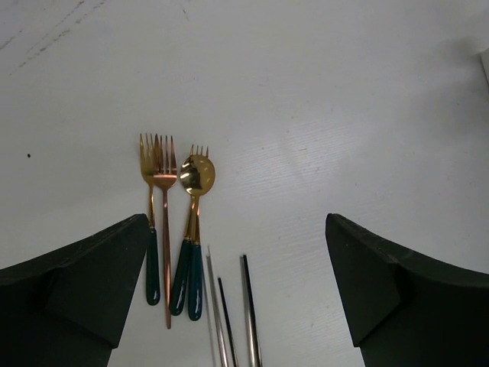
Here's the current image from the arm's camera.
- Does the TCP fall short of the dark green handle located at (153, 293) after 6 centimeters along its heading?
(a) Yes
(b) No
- (b)
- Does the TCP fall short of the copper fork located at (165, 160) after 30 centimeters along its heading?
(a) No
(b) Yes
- (a)
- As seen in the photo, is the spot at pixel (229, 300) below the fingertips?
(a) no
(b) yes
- (b)
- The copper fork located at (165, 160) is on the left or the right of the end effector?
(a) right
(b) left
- (b)
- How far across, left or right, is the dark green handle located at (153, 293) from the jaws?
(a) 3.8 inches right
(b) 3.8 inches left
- (b)
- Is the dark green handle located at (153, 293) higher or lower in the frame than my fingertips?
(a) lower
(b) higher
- (a)
